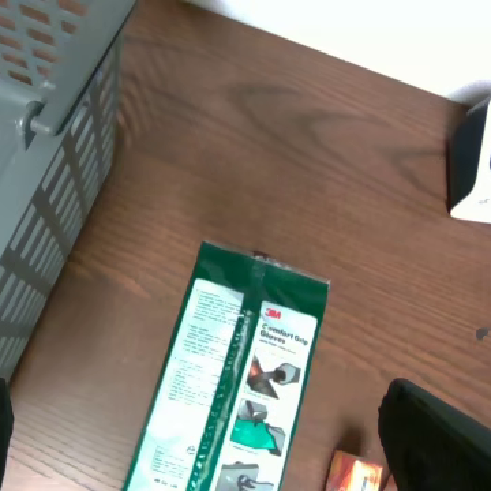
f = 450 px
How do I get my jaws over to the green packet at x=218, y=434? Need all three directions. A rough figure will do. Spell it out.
Two centimetres to the right, twenty-six centimetres down and twenty-two centimetres forward
